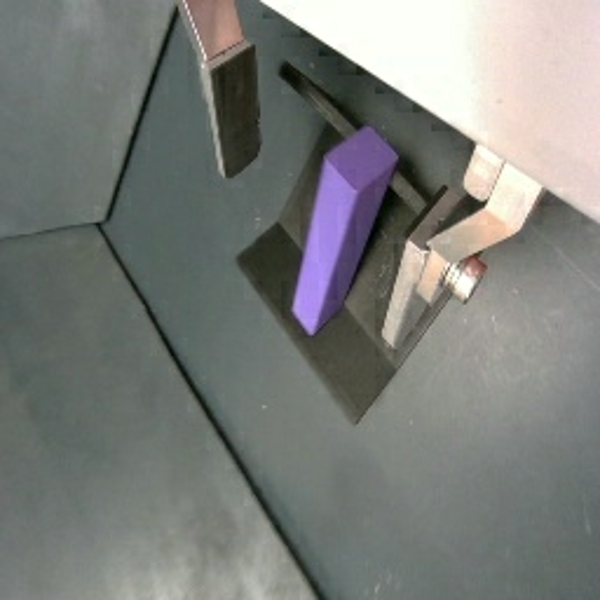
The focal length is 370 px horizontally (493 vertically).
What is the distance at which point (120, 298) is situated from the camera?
0.369 meters

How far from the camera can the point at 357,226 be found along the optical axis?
0.600 ft

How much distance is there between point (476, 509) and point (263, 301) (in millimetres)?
171

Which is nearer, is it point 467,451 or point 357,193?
point 357,193

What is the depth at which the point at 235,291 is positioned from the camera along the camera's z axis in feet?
1.029

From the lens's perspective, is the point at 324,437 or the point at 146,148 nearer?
the point at 324,437

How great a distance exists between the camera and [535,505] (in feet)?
0.698

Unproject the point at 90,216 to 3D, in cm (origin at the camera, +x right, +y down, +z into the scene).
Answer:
(-21.4, -6.6, 38.3)

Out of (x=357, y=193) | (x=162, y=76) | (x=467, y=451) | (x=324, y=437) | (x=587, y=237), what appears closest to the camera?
(x=357, y=193)

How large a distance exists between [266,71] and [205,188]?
91mm

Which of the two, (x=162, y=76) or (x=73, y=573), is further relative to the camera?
(x=162, y=76)

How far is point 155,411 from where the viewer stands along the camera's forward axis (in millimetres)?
332

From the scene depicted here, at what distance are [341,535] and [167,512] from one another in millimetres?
144

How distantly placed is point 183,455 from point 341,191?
0.239 m

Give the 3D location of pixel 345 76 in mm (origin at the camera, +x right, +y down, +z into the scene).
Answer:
(36, -115, 249)

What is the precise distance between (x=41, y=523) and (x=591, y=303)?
0.405m

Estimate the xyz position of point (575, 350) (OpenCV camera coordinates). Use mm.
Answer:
(154, 21, 197)

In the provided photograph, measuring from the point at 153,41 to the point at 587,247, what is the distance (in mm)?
342

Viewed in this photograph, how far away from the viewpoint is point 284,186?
0.280 meters

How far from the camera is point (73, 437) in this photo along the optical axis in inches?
12.68

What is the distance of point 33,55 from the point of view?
1.042 feet

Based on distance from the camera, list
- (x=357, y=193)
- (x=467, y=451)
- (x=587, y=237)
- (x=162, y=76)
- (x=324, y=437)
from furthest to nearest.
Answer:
(x=162, y=76) > (x=324, y=437) > (x=467, y=451) > (x=587, y=237) > (x=357, y=193)

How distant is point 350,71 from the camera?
0.810ft
